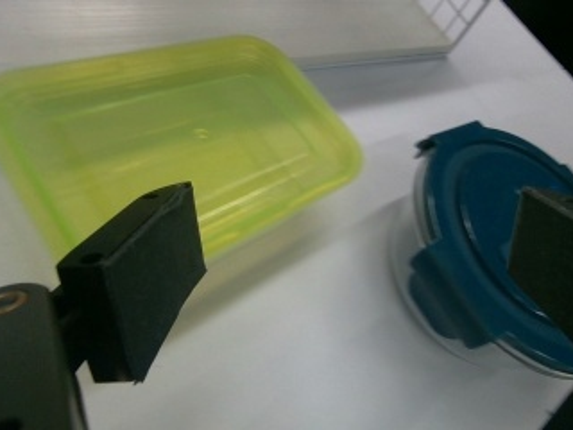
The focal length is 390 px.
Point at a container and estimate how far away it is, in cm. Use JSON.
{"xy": [110, 128], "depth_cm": 20.6}
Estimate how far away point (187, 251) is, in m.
0.093
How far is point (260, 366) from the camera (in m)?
0.183
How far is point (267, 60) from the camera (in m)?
0.224
